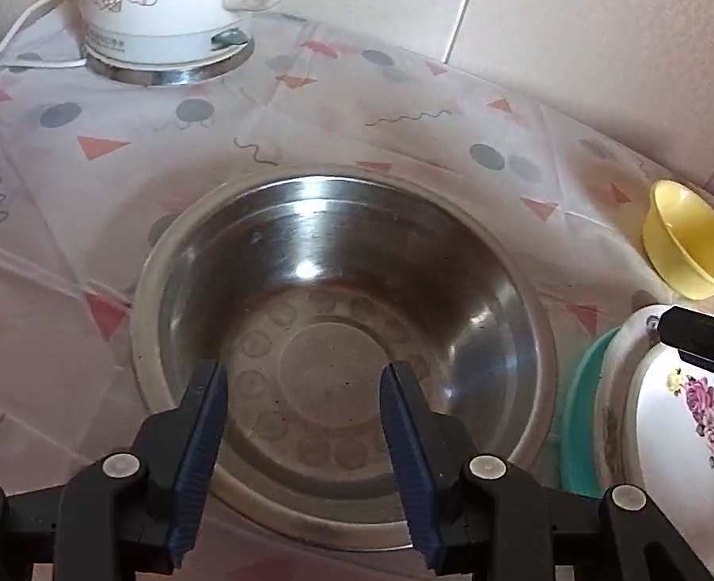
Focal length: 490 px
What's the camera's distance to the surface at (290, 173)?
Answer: Approximately 8.6 inches
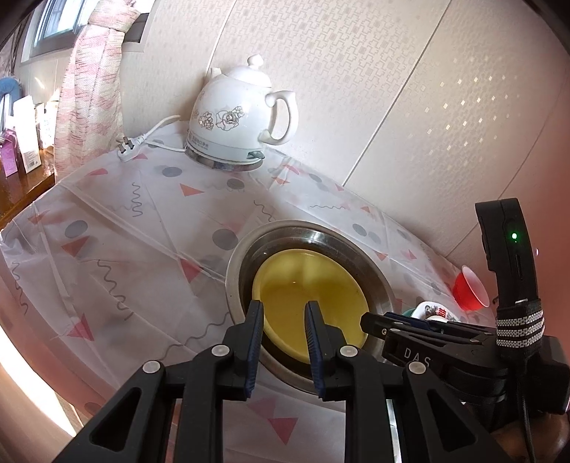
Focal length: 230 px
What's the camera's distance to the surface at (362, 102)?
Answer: Approximately 15.4 inches
